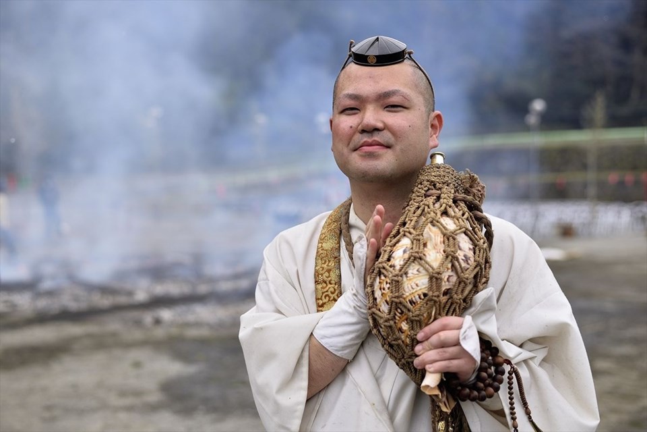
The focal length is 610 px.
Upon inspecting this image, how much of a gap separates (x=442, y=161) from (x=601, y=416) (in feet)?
11.2

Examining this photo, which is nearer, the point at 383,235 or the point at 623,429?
the point at 383,235

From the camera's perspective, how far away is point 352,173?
163 centimetres

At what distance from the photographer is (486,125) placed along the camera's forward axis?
2911cm

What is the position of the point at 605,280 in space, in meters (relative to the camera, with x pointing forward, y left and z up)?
(9.08, -4.22, -0.96)

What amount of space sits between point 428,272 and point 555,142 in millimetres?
26502

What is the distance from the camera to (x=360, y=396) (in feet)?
5.18

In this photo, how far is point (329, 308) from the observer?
169 centimetres

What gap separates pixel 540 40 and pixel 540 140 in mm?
4506

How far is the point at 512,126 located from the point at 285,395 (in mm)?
28937

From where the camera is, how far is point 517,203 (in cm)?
2283

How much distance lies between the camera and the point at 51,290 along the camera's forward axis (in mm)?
7809

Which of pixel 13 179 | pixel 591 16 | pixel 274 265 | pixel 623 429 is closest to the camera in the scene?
pixel 274 265

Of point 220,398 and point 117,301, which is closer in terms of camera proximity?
point 220,398

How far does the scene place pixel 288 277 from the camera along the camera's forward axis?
1797 millimetres

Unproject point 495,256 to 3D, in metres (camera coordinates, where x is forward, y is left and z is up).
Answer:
(1.65, -0.47, -0.11)

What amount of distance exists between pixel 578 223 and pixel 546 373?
18.8 m

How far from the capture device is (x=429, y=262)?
1.38m

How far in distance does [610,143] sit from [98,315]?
903 inches

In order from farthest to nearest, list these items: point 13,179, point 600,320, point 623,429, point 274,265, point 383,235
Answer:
point 13,179
point 600,320
point 623,429
point 274,265
point 383,235

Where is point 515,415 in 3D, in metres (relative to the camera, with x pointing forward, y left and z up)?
(1.49, -0.47, -0.49)

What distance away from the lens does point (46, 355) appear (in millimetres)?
5559

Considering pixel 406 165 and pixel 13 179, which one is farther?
pixel 13 179
